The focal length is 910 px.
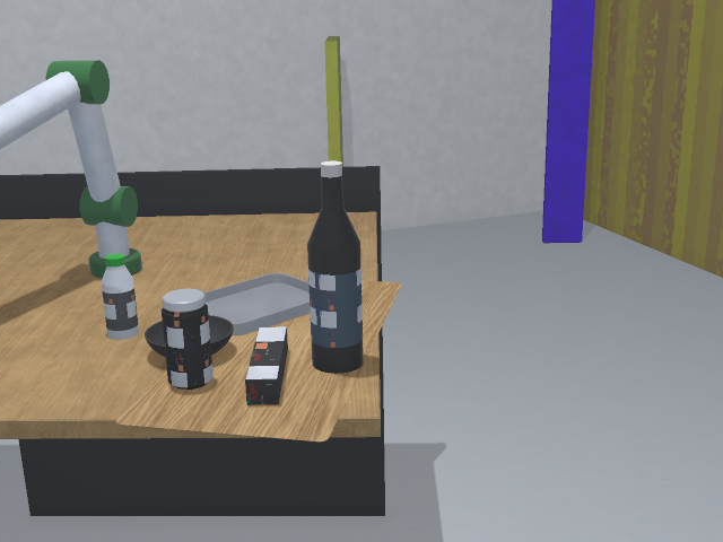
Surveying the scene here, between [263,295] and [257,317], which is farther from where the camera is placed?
[263,295]

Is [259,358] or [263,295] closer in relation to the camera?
[259,358]

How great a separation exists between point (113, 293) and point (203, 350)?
0.835 ft

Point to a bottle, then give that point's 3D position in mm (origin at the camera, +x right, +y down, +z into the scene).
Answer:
(119, 299), at (-387, 46, 1441)

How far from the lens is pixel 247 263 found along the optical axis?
6.017 ft

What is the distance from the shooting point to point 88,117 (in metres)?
1.633

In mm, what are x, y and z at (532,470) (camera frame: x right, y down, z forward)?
(497, 581, 2687)

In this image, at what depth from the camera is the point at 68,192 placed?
7.211ft

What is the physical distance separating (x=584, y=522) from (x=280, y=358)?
1452 mm

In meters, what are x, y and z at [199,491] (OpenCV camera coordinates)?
(-0.439, 0.598, 2.454)

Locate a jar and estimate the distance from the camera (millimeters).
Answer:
[186,339], 1248 millimeters

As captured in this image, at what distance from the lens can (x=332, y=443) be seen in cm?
240.3

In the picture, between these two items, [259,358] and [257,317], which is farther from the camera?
[257,317]

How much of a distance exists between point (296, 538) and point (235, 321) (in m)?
1.056

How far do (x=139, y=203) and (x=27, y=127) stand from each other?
718 millimetres

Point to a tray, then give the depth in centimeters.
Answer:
(260, 302), 160.7 centimeters

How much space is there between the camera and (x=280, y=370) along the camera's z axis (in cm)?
127.1

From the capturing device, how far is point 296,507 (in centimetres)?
246.5

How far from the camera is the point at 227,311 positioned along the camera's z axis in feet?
5.141

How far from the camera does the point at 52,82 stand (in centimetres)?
155.2
